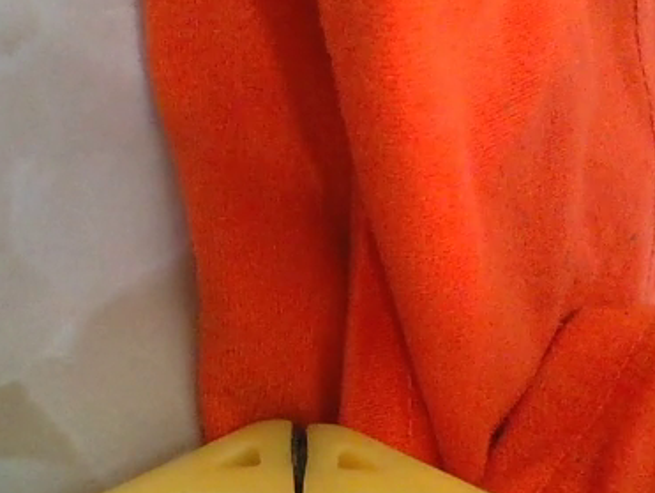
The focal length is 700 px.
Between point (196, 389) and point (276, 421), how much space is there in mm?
11

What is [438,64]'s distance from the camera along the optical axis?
8.6cm

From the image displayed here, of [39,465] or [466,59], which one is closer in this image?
[39,465]

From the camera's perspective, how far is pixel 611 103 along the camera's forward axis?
146 mm

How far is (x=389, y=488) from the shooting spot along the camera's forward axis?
75 millimetres

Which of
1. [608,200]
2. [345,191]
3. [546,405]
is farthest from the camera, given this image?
[608,200]

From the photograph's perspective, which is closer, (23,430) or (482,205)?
(23,430)

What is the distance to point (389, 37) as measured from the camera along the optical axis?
80 millimetres

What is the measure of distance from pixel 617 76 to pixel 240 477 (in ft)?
0.383

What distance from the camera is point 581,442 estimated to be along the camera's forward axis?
0.127 metres

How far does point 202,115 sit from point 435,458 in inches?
2.34

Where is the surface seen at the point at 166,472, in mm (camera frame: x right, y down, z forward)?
(-18, 25, 77)

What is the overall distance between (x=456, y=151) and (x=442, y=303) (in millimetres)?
20

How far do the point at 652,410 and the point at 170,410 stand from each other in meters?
0.089

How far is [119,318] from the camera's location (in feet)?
0.252

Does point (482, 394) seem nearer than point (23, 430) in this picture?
No

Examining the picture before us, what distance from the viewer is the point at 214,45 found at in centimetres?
7.8

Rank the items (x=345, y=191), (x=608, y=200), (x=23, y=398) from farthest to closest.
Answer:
(x=608, y=200) > (x=345, y=191) > (x=23, y=398)

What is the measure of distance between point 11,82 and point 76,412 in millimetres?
35

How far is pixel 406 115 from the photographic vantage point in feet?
0.275

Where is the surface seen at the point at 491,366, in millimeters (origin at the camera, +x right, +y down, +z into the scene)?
(25, 18, 107)

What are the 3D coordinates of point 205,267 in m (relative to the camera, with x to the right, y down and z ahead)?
(-0.015, 0.002, 0.083)

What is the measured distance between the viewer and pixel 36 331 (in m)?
0.069
